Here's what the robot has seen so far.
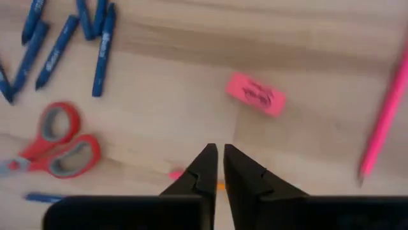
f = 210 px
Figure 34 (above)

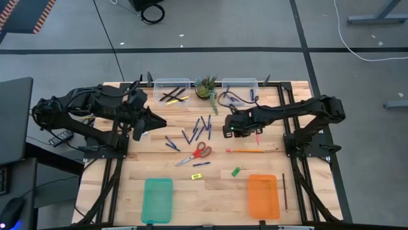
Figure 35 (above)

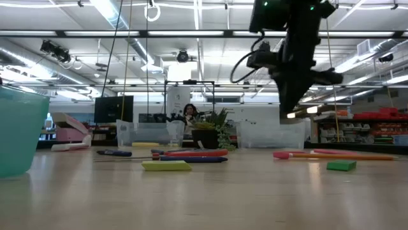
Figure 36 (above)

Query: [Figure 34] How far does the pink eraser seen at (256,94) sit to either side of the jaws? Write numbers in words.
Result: right thirty-six millimetres
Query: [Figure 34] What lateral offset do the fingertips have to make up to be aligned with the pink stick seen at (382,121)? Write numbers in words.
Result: right one hundred thirty-five millimetres
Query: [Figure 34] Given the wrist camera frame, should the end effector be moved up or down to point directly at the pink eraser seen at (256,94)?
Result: up
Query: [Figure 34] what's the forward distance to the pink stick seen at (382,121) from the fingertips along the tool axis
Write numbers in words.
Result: fifty-eight millimetres
